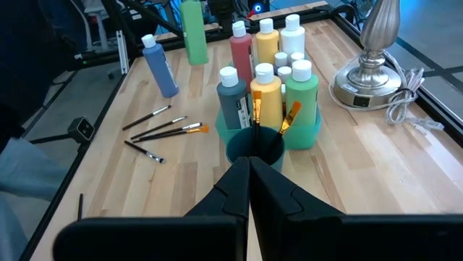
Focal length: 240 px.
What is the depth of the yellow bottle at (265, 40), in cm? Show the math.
Actual size ≈ 4.4 cm
Endpoints: (257, 40), (278, 40)
Size in pixels = 278 - 257 = 21 px
Depth = focal length * actual size / size in pixels = 240 * 4.4 / 21 = 50.3 cm
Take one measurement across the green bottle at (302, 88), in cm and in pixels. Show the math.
Actual size ≈ 10.6 cm
Endpoints: (302, 59), (302, 125)
Size in pixels = 125 - 59 = 66 px
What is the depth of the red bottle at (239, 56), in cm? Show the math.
Actual size ≈ 4.5 cm
Endpoints: (232, 57), (252, 55)
Size in pixels = sqrt((252 - 232)^2 + (57 - 55)^2) = 20 px
Depth = focal length * actual size / size in pixels = 240 * 4.5 / 20 = 54.0 cm
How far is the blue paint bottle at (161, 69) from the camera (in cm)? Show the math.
Actual size ≈ 16.3 cm
Endpoints: (146, 36), (173, 95)
Size in pixels = sqrt((173 - 146)^2 + (95 - 36)^2) = 65 px
Depth = focal length * actual size / size in pixels = 240 * 16.3 / 65 = 60.2 cm
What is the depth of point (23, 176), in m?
0.812
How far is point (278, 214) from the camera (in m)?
0.064
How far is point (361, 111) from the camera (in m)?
0.478
